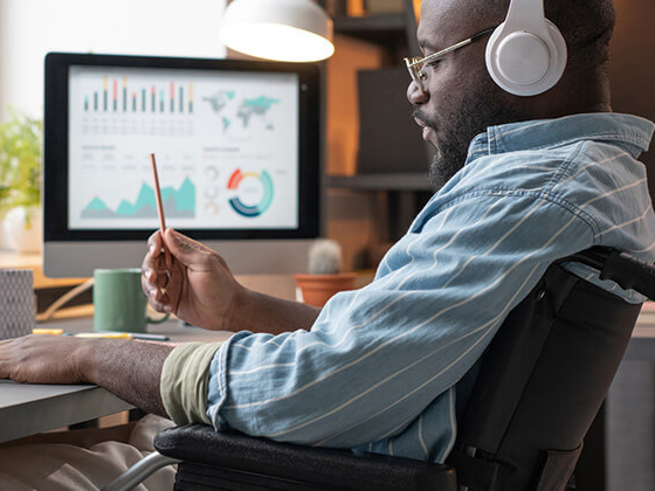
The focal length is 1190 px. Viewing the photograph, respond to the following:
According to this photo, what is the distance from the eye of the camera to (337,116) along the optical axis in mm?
3339

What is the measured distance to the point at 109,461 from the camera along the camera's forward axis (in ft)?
4.72

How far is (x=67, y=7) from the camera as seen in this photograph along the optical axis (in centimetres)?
320

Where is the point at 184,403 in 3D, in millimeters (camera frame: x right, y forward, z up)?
(-130, 1075, -144)

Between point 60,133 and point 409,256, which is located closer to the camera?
point 409,256

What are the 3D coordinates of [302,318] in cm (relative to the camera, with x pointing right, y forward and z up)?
(-3, 163, -10)

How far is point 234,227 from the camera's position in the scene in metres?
2.10

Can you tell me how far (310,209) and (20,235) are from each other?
2.98 feet

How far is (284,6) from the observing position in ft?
6.24

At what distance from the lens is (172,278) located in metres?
1.60

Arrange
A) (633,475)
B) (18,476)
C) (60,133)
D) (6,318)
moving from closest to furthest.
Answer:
(18,476) → (6,318) → (60,133) → (633,475)

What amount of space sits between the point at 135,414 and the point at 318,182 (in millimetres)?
530

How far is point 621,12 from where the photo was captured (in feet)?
12.1

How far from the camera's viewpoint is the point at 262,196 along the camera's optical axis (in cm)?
212

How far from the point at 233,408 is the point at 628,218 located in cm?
38

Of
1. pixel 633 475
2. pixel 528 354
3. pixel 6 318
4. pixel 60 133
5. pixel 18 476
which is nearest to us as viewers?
pixel 528 354

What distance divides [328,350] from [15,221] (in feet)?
6.32

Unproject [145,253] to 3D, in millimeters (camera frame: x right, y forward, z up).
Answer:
(-308, 2006, -13)

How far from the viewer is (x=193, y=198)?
2064mm

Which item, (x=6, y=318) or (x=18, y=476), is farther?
(x=6, y=318)

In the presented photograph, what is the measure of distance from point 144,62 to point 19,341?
2.93 feet

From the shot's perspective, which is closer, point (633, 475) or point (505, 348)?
point (505, 348)

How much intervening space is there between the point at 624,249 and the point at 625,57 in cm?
282
